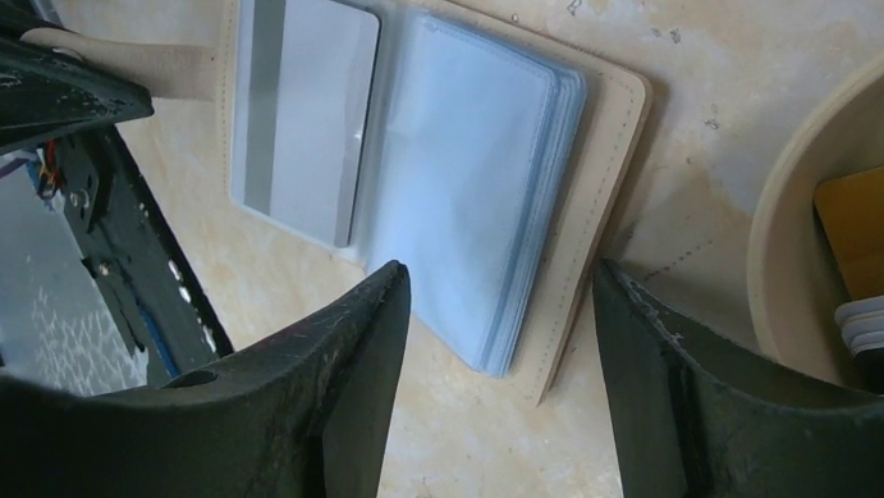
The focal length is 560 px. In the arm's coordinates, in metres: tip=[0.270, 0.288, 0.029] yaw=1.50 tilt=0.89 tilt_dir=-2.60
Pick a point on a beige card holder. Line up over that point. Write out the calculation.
Beige card holder: at (617, 106)
Going straight down, the gripper lands at: (518, 264)
Gap right in the picture ≈ 0.025 m
Gap up in the picture ≈ 0.044 m
Picture right, in the arm's axes = (cos(yaw), sin(yaw)) = (cos(1.50), sin(1.50)) = (0.071, 0.997)
Picture up, in the arm's axes = (-sin(yaw), cos(yaw)) = (-0.997, 0.071)
Move = gap right * picture right + gap up * picture up = 0.025 * (0.071, 0.997) + 0.044 * (-0.997, 0.071) = (-0.042, 0.028) m
Goal = tip + move = (0.270, 0.288) + (-0.042, 0.028) = (0.228, 0.316) m
Length of the move = sqrt((-0.042)^2 + 0.028^2) = 0.050 m
Lined up already (within 0.02 m)? 0.050 >= 0.02, so no
